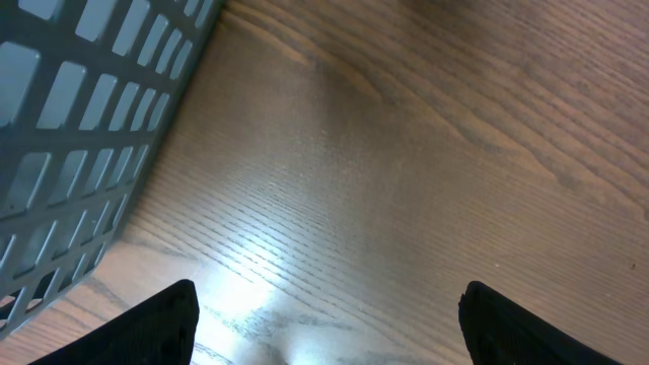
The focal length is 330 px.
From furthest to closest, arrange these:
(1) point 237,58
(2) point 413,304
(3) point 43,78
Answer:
(2) point 413,304
(1) point 237,58
(3) point 43,78

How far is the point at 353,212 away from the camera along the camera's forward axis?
270 millimetres

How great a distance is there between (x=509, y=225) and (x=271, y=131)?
0.693ft

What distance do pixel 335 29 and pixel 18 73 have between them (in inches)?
8.13

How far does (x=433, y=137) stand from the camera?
10.45 inches

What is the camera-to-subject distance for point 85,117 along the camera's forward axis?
0.452 ft

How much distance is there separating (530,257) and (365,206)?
0.147 m

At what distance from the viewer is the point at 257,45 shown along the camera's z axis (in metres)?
0.257

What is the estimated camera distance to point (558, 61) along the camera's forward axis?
0.261 meters

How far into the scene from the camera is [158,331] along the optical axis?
77mm

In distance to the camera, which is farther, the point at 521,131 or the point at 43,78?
the point at 521,131

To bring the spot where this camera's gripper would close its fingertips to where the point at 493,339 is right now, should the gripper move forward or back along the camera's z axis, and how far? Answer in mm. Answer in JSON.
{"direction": "back", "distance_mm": 18}

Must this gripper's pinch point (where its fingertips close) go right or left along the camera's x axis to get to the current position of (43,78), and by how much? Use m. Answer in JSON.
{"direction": "left", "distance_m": 0.092}

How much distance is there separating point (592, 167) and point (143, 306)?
0.328m

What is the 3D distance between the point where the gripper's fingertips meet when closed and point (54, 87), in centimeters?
11.6

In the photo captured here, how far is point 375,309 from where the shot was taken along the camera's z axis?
0.278 m

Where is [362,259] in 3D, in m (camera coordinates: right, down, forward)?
(0.029, 0.063, 0.274)

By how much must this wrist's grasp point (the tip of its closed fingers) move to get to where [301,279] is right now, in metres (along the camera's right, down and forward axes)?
(-0.021, 0.047, 0.180)

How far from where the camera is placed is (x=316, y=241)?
272 mm

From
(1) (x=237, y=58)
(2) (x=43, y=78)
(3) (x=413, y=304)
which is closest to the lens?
(2) (x=43, y=78)

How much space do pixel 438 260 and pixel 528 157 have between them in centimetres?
11.2

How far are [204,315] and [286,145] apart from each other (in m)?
0.160

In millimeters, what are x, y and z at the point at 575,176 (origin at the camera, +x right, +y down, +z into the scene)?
(205, -5, 270)

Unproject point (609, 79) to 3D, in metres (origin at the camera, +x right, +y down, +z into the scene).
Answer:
(0.228, -0.083, 0.263)

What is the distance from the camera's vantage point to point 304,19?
25.6 centimetres

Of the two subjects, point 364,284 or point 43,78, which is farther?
point 364,284

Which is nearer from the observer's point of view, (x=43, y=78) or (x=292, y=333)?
(x=43, y=78)
